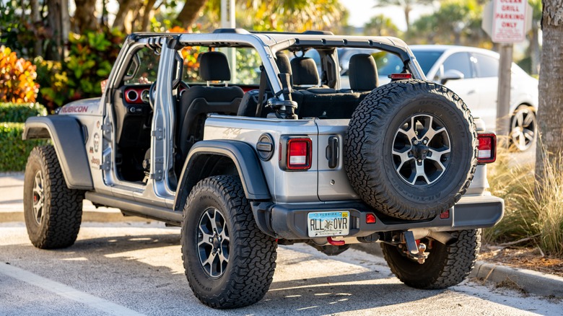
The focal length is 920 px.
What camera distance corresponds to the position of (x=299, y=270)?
7.24 metres

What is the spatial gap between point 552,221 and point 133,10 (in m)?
12.4

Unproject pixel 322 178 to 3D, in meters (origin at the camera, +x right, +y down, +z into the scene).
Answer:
(0.24, 0.12, 5.53)

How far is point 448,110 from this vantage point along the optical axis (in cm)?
560

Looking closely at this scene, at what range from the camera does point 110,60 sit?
627 inches

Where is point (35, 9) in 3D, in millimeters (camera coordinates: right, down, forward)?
(-4538, -2752, 17062)

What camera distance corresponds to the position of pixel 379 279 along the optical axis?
7004 mm

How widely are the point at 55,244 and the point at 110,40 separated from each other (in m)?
8.68

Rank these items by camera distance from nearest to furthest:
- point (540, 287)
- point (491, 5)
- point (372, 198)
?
point (372, 198) < point (540, 287) < point (491, 5)

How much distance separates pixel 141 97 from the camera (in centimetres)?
763

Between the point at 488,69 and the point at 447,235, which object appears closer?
the point at 447,235

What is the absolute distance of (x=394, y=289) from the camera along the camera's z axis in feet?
21.8

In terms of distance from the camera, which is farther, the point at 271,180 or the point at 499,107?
the point at 499,107

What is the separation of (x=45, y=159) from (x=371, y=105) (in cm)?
357

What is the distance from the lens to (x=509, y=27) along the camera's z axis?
10.2 metres

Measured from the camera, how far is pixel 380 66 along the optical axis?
44.7 feet

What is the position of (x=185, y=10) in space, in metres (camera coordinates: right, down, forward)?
(-1.86, -2.87, 17.98)

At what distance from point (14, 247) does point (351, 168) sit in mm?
3851

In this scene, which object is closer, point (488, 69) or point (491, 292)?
point (491, 292)

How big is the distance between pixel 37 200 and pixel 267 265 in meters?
3.20

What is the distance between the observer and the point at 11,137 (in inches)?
483

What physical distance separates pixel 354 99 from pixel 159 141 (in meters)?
1.55

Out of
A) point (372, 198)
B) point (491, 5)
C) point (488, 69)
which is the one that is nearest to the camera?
point (372, 198)
